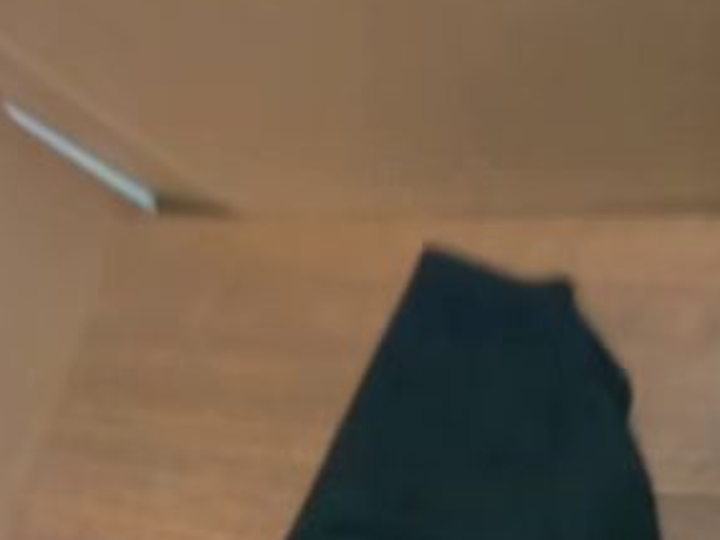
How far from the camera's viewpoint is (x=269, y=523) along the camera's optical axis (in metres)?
0.514

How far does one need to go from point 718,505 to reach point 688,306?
112 mm

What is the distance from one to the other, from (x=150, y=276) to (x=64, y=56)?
19.7 cm

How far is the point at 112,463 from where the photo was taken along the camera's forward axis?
0.602 m

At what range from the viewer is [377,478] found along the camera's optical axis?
1.576 feet

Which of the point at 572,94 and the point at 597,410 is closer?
the point at 572,94

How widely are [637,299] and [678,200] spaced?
0.063m

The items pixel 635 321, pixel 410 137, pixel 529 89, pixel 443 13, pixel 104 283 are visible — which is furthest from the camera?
pixel 104 283

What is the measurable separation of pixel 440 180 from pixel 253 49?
0.448 ft

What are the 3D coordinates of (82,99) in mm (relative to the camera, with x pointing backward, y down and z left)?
(-558, -104, 169)

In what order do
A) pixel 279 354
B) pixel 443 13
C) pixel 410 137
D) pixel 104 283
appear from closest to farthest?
pixel 443 13 < pixel 410 137 < pixel 279 354 < pixel 104 283

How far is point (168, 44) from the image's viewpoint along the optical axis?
1.524ft

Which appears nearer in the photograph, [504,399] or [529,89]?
[529,89]

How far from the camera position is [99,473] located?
1.982ft

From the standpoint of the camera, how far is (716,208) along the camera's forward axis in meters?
0.450

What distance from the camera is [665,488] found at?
1.314ft

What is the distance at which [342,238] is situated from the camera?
58.1 cm

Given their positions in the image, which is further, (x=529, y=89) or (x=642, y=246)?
(x=642, y=246)

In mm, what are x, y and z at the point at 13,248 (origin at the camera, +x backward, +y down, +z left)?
(-634, -13, 240)

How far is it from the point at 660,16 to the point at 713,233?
16.0cm

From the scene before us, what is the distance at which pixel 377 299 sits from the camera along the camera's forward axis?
0.544 meters

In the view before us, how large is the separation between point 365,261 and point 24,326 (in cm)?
26.0

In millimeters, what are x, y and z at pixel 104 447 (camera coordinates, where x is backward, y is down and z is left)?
(-612, 127, 177)
